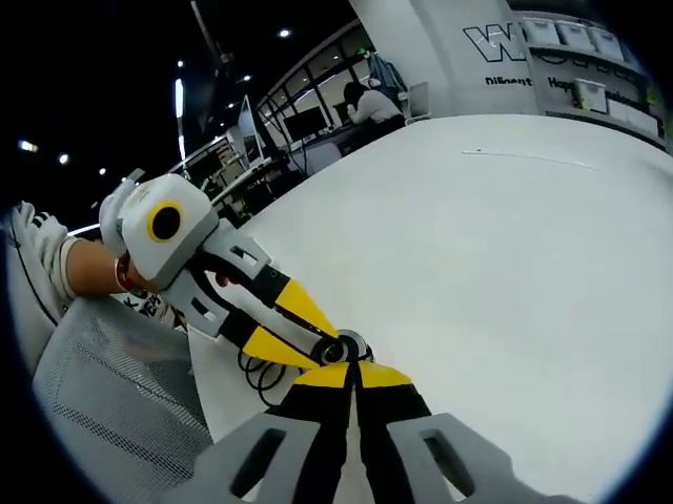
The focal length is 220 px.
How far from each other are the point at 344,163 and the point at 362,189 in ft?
1.01

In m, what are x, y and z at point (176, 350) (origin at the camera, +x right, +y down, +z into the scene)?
(-0.241, 0.131, 0.229)

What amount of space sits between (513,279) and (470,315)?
49 mm

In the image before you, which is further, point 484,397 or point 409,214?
point 409,214

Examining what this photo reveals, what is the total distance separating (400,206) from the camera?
29.4 cm

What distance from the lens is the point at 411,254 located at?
21.0cm

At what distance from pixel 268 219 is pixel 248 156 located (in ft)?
1.73

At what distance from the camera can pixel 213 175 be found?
121.61 inches

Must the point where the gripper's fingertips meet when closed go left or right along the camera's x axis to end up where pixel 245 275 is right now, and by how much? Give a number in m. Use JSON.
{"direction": "left", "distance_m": 0.075}

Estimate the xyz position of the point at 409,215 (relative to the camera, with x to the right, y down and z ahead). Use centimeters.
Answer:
(7.9, -5.3, 26.4)

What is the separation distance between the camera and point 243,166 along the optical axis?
12.605ft

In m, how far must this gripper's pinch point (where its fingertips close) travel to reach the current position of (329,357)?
0.02

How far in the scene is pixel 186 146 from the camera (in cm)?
354.7

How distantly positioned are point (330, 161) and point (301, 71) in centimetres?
293.0

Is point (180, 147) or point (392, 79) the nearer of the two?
point (392, 79)

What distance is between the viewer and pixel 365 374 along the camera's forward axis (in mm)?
91

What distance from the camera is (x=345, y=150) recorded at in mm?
2004

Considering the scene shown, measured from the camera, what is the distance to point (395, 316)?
0.16m

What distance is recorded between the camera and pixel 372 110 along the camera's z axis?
69.49 inches

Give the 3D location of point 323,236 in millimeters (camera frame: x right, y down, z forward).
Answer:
(-31, -30, 311)

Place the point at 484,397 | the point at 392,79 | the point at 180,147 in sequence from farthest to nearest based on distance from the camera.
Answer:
the point at 180,147 > the point at 392,79 > the point at 484,397

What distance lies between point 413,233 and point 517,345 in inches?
6.32

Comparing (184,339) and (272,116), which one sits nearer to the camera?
(184,339)

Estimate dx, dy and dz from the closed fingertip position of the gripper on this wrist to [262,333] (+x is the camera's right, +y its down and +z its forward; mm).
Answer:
(-57, -14, 3)

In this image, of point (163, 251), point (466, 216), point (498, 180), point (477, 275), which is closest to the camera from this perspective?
point (163, 251)

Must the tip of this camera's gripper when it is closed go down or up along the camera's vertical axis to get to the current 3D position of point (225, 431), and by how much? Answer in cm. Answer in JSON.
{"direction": "down", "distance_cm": 8.4}

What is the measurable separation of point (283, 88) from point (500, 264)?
5.21 m
